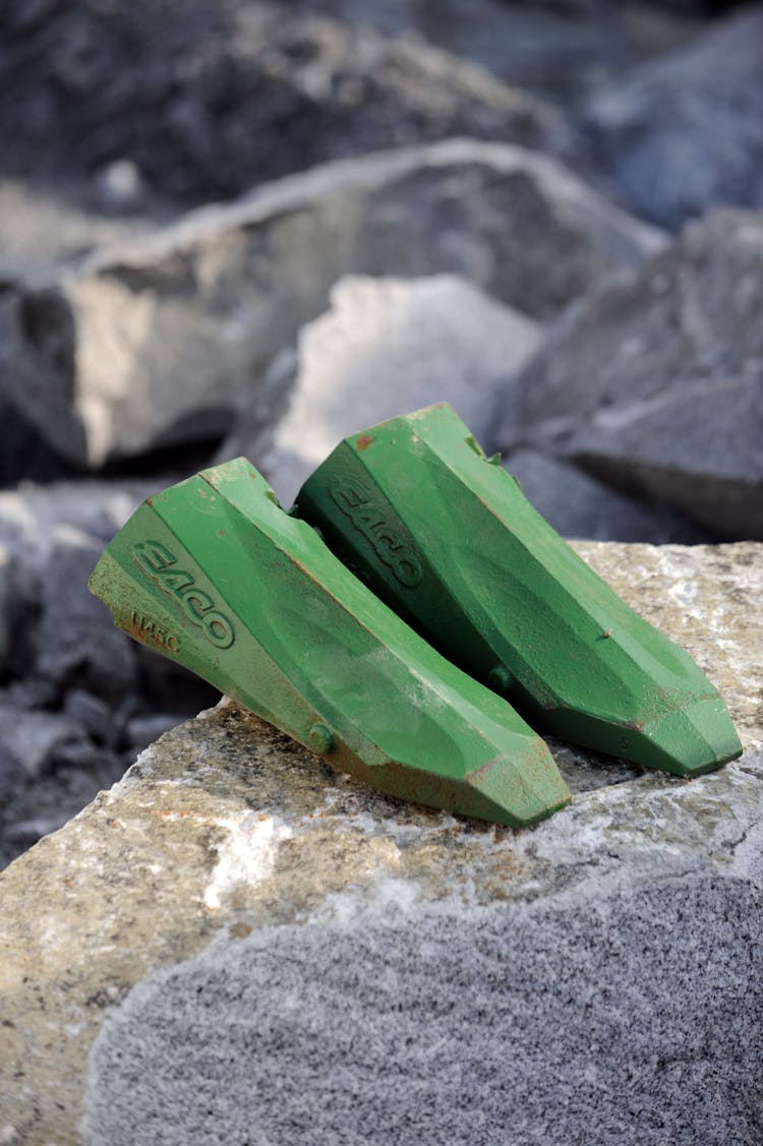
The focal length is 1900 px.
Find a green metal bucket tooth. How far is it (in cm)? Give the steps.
Pixel: (316, 651)
Edges: (131, 521), (550, 812)
Apparent size = sqrt((550 - 131)^2 + (812 - 521)^2) = 510 px
Physical size: about 23.8 cm
Depth = focal length * physical size / apparent size = 1900 * 23.8 / 510 = 88.7 cm
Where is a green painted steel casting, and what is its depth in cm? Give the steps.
Pixel: (509, 596)
Edges: (337, 448), (718, 765)
Apparent size = sqrt((718 - 337)^2 + (765 - 448)^2) = 496 px
Physical size: about 24.2 cm
Depth = focal length * physical size / apparent size = 1900 * 24.2 / 496 = 92.7 cm
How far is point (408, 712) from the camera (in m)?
0.856
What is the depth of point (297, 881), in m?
0.835
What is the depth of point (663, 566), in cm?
107.1
